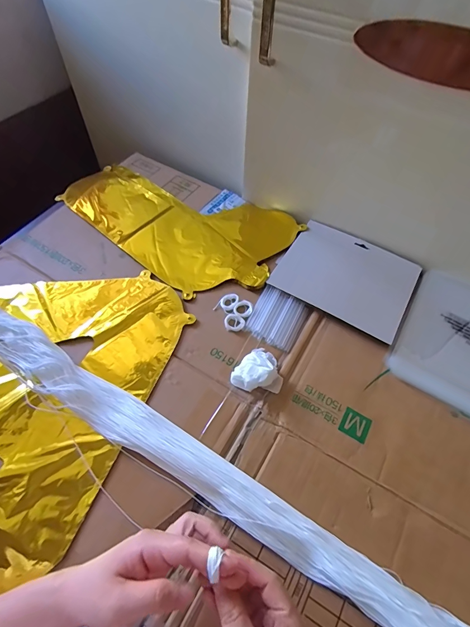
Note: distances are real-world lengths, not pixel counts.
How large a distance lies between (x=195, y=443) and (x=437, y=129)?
68.5cm

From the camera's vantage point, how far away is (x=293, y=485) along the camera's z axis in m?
0.383

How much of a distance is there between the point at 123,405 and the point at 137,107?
1.026 m

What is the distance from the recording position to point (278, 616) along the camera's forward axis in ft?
0.820

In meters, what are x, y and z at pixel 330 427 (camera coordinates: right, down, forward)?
(0.116, 0.139, 0.417)

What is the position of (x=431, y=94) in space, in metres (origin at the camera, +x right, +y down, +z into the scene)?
(0.347, -0.387, 0.604)

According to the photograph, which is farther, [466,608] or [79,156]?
[79,156]

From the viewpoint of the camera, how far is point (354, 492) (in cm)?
37.8

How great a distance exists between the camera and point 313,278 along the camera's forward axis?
0.524 metres

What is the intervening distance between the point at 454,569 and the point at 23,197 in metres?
1.130

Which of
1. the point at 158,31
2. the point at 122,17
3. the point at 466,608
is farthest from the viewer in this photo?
the point at 158,31

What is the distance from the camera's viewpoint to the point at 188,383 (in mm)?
440

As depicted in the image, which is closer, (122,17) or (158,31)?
(122,17)

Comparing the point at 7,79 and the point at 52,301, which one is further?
the point at 7,79

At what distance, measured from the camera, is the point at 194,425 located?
16.25 inches

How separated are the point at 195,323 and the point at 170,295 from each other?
0.191ft

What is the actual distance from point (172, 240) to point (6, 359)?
0.954ft

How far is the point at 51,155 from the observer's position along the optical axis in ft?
2.996

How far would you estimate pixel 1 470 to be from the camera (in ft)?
1.238

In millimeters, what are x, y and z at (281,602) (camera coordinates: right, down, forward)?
(34, 211, 251)

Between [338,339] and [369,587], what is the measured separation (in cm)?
27.3

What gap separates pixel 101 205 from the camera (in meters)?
0.616

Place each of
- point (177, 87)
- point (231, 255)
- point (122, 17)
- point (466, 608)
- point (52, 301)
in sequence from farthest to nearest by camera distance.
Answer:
point (177, 87) > point (122, 17) > point (231, 255) > point (52, 301) > point (466, 608)
